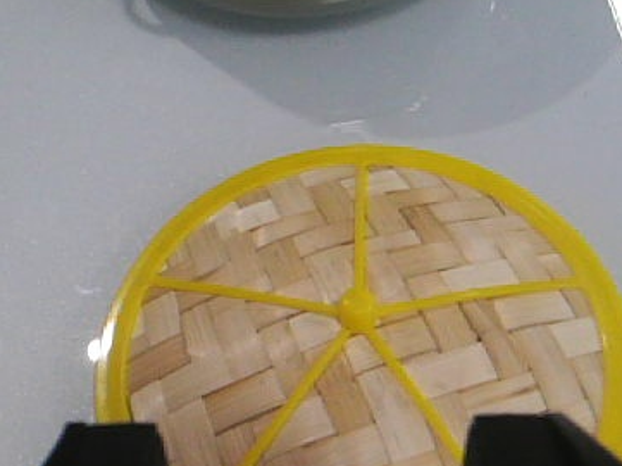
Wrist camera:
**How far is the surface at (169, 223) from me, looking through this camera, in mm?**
~395 millimeters

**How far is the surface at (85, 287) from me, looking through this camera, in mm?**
~398 millimeters

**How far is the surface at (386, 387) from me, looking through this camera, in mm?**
~325 millimeters

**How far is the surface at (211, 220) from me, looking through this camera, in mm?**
~391 millimeters

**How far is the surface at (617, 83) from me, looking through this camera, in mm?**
~457 millimeters

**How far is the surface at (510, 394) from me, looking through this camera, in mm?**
~327 millimeters

